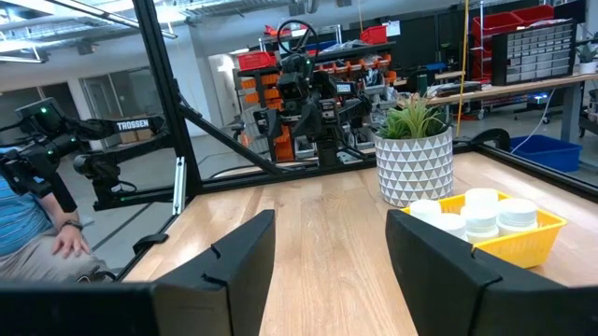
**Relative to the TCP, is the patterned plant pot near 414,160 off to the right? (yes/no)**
Yes.

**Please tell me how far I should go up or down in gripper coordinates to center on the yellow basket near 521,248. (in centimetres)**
Down by 13.4 cm.

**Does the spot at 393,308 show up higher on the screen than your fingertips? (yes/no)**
No.

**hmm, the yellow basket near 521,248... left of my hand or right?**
Right.

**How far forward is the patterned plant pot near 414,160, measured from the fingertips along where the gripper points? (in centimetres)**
37.6 cm.

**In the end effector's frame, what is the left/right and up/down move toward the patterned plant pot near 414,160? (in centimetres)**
Right by 17.4 cm, then down by 10.5 cm.

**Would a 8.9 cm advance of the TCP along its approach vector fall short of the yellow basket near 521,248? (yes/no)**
Yes.

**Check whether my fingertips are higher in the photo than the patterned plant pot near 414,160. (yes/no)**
No.

